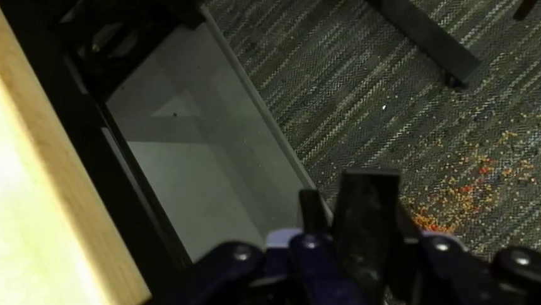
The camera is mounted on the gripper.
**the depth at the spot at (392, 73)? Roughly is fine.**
1209 mm

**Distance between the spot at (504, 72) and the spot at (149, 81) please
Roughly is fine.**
1021 mm

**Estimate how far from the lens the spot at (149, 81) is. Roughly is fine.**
1492 mm

